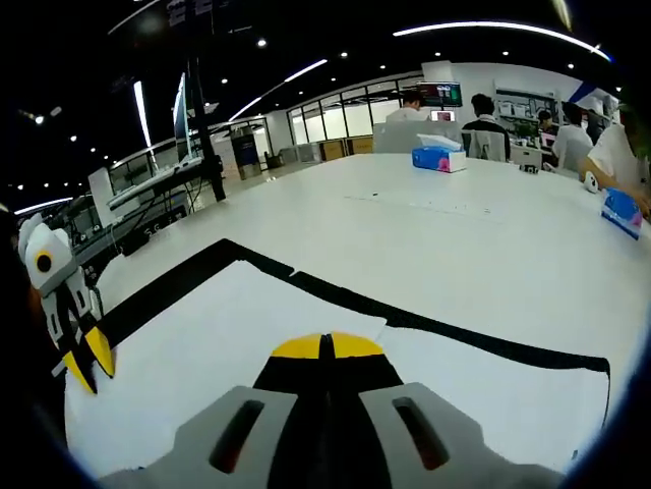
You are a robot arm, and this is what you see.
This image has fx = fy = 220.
range to the surface at (x=301, y=300): 17 centimetres
farthest of the surface at (x=193, y=131) and the surface at (x=355, y=300): the surface at (x=193, y=131)
the surface at (x=445, y=205) camera depth: 29 centimetres
